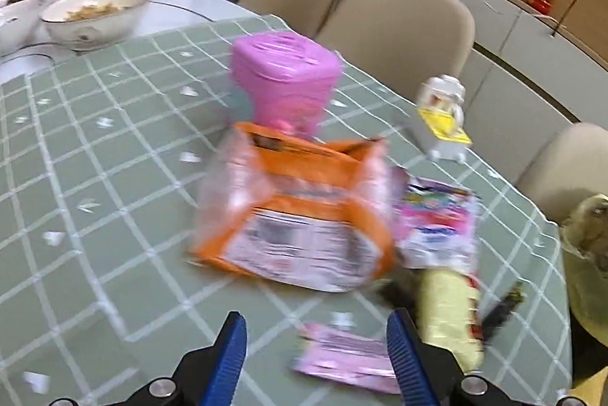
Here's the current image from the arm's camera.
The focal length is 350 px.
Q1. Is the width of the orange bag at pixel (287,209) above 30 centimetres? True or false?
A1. false

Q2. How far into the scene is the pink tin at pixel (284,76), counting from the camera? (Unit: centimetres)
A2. approx. 24.6 centimetres

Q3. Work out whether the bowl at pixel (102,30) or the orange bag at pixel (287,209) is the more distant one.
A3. the bowl

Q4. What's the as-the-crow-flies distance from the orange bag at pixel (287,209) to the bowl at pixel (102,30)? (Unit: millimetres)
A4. approx. 372 millimetres

